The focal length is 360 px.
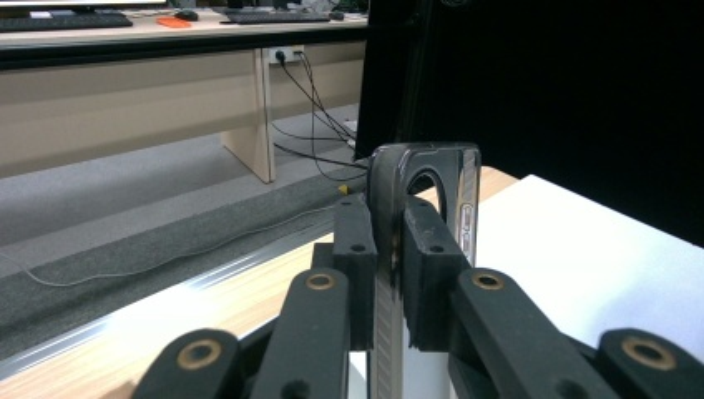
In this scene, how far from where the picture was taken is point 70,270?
1.334 m

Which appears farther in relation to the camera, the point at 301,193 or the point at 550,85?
the point at 301,193

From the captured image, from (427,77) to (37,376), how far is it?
1414 millimetres

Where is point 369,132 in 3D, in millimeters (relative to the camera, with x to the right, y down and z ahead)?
(81, -310, 1652)

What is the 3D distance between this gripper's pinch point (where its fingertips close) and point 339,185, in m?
1.771

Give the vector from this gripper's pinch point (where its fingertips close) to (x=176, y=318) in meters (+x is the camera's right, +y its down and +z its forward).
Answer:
(-0.205, 0.124, 0.287)

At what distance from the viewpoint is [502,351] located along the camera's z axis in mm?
53

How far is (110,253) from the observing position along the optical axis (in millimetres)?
1409

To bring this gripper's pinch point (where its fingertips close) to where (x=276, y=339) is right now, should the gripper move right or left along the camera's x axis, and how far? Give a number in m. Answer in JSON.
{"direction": "left", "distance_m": 0.021}

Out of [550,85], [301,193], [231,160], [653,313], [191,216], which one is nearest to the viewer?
[653,313]

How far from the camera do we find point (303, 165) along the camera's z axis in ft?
6.700

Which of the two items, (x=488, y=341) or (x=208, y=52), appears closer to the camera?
(x=488, y=341)

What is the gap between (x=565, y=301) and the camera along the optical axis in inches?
16.52

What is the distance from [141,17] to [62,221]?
3.079 feet

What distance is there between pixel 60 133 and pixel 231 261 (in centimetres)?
75.2

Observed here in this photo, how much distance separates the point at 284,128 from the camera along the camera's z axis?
2.406 meters

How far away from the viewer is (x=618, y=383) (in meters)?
0.053

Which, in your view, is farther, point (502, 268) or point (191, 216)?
point (191, 216)

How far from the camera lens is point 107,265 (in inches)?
53.55

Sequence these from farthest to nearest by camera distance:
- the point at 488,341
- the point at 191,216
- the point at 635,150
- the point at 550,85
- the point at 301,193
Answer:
the point at 301,193 → the point at 191,216 → the point at 550,85 → the point at 635,150 → the point at 488,341

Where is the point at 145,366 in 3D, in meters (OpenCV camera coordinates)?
(-0.203, 0.164, 0.352)

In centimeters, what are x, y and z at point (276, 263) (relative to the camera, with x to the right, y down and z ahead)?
(-10.1, 8.5, 48.2)

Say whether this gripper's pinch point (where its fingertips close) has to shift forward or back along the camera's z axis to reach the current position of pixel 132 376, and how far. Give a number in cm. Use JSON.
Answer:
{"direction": "forward", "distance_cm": 22.9}

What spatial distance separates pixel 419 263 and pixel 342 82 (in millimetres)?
1850

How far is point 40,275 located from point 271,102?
1.116m

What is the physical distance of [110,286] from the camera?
1.275 meters

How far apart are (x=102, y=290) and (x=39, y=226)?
22.19 inches
